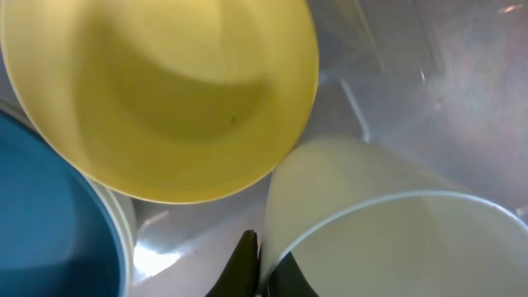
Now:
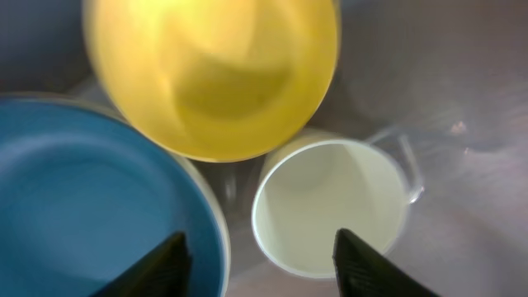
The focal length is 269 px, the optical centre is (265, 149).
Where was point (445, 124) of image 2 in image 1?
[388, 41]
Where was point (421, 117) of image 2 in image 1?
[357, 35]
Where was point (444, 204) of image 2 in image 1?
[395, 140]
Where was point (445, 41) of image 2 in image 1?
out of view
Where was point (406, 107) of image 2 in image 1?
[336, 24]
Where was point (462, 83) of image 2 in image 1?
out of view
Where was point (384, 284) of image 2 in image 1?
on the gripper
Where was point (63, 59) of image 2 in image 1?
out of view
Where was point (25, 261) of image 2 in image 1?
out of view
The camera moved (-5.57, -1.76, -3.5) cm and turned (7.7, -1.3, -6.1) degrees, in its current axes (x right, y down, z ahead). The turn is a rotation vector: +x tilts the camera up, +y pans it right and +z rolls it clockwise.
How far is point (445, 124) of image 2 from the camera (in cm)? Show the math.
Same point in image 1: (388, 41)
Lens distortion: small
Without the rotation = (388, 41) rotated by (-7.7, 1.3, 6.1) degrees = (399, 93)
Parallax in x = 399 - 445 = -46 px
Pixels from centre = 399 - 265 = 134 px
Depth = (focal length * move right - pixels from centre * move ahead) / parallax = (269 * (-5.57) - 134 * (-3.5)) / (-46) = (-1498.33 - (-469)) / (-46) = -1029.33 / (-46) = 22.4 cm
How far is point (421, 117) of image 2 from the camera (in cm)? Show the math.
Same point in image 1: (357, 35)
Lens distortion: small
Without the rotation = (357, 35) rotated by (-7.7, 1.3, 6.1) degrees = (369, 85)
Parallax in x = 369 - 421 = -52 px
Pixels from centre = 369 - 265 = 104 px
Depth = (focal length * move right - pixels from centre * move ahead) / parallax = (269 * (-5.57) - 104 * (-3.5)) / (-52) = (-1498.33 - (-364)) / (-52) = -1134.33 / (-52) = 21.8 cm
